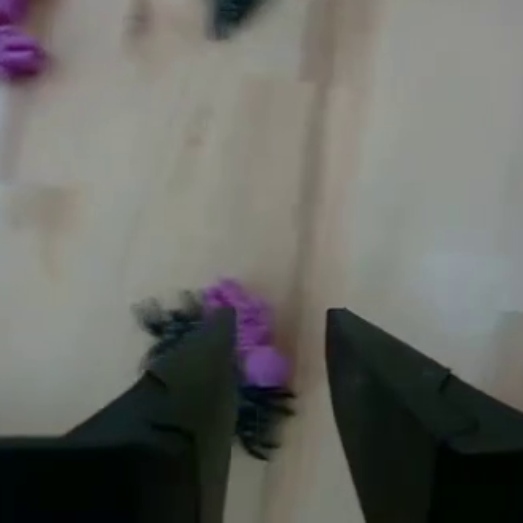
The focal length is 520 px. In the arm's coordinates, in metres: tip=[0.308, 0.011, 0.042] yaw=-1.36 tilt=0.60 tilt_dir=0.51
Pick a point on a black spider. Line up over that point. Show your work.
Black spider: pixel (169, 324)
Spot straight below the gripper: (302, 338)
Gap right in the picture ~ -0.041 m
Gap up in the picture ~ 0.005 m
Picture right, in the arm's axes = (cos(yaw), sin(yaw)) = (cos(-1.36), sin(-1.36)) = (0.209, -0.978)
Picture up, in the arm's axes = (-sin(yaw), cos(yaw)) = (0.978, 0.209)
Move = gap right * picture right + gap up * picture up = -0.041 * (0.209, -0.978) + 0.005 * (0.978, 0.209) = (-0.004, 0.041) m
Target = tip + move = (0.308, 0.011) + (-0.004, 0.041) = (0.304, 0.052) m
Distance to move = sqrt((-0.004)**2 + 0.041**2) = 0.041 m
Lined up before the move (within 0.02 m)? 0.041 >= 0.02, so no
